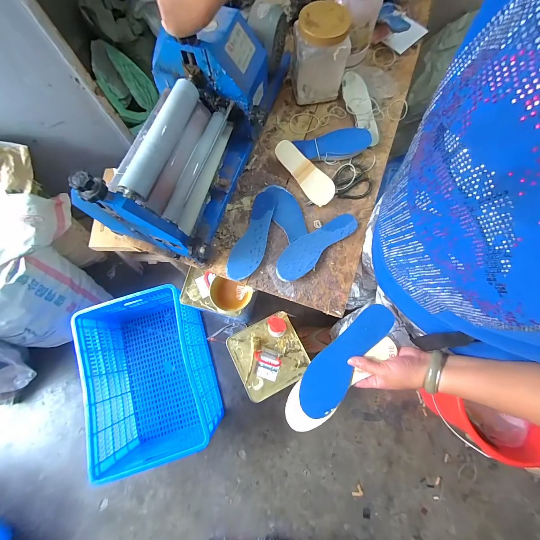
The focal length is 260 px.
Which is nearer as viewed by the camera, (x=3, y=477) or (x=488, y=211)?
(x=488, y=211)

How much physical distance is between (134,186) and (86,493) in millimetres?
1340

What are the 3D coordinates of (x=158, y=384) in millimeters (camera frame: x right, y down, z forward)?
(-519, 536, 1206)

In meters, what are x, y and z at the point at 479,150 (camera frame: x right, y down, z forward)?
(0.134, -0.077, 0.166)

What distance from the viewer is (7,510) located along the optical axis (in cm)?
110.8

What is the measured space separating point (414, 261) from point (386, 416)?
1134mm

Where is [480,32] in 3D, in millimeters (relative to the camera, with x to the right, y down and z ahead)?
(140, -157, 171)

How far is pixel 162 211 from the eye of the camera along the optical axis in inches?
20.92

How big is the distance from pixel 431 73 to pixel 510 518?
6.253 feet

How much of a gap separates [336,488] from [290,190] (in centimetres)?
119.2

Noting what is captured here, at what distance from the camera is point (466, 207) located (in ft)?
0.64

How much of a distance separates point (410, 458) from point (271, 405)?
62.4cm

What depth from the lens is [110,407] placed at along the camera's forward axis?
1025 mm

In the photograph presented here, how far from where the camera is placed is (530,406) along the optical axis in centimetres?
30.5

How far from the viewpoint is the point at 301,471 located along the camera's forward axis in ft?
3.62

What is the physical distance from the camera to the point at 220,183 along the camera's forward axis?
595mm

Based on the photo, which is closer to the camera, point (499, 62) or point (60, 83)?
point (499, 62)

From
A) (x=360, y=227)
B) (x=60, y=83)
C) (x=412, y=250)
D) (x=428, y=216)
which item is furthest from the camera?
(x=60, y=83)

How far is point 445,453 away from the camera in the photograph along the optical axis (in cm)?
112.5

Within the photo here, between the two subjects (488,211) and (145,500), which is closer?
(488,211)

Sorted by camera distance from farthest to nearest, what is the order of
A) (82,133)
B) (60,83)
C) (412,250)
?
(82,133) → (60,83) → (412,250)

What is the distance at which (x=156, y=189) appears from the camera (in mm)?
513

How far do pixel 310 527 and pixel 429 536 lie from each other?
1.542 feet
